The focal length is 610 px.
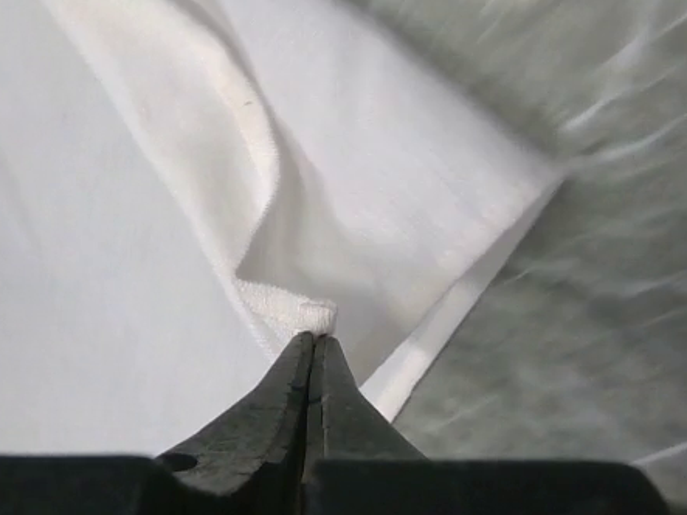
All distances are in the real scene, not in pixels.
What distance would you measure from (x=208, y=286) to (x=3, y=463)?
0.23 meters

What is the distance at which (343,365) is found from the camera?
12.1cm

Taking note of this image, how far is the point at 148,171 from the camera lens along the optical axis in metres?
0.25

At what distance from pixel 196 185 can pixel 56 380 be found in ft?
0.48

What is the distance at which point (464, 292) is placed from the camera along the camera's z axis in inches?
8.64

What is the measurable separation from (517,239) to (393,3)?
88mm

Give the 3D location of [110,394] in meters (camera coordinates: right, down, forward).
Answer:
(-0.117, 0.069, 0.301)

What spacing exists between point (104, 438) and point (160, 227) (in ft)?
0.42

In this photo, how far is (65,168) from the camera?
0.27m

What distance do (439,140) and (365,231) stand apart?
4.1cm

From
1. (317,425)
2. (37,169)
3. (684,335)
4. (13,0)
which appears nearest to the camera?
(317,425)

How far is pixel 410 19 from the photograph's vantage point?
200mm

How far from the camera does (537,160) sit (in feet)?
0.65

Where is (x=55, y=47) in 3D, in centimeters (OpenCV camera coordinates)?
(-12.0, -8.7, 25.3)

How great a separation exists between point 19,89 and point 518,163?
0.21 m

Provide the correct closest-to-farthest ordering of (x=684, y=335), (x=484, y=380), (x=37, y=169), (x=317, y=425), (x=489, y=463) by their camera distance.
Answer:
(x=489, y=463), (x=317, y=425), (x=684, y=335), (x=484, y=380), (x=37, y=169)

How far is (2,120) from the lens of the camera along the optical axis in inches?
10.82

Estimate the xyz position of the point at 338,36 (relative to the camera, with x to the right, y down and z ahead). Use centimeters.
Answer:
(-0.2, -7.5, 20.9)

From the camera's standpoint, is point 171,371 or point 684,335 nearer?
point 684,335

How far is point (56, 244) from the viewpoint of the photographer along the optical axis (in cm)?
28.5

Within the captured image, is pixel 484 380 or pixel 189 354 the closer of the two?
pixel 484 380

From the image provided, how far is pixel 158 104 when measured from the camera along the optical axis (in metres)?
0.24

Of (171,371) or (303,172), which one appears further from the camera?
(171,371)
